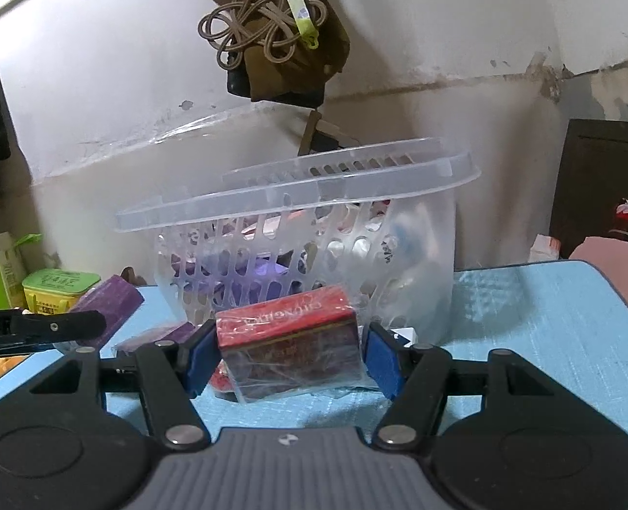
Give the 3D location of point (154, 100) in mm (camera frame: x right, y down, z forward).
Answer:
(-457, -443, 900)

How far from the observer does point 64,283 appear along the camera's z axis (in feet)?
3.115

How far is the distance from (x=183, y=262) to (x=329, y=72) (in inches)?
24.27

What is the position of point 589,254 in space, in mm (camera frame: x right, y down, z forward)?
(606, 5, 624)

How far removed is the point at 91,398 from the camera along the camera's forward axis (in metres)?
0.061

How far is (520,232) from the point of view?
1.057 m

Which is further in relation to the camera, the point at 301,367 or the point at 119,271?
the point at 119,271

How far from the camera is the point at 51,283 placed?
94.3 centimetres

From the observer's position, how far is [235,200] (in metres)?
0.217

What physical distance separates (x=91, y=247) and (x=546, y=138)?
152.7cm

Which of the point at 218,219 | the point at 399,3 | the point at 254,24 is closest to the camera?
the point at 218,219

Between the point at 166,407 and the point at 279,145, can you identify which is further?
the point at 279,145

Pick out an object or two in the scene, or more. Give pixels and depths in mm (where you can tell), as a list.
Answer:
- dark cabinet (613, 190)
- red box (292, 331): 120 mm
- light blue table (540, 331): 214 mm

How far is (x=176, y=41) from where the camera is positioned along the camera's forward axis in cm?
85.0

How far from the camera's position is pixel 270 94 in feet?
2.390

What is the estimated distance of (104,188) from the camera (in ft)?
3.166

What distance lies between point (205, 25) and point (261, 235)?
72.9 cm

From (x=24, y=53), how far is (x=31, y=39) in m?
0.056
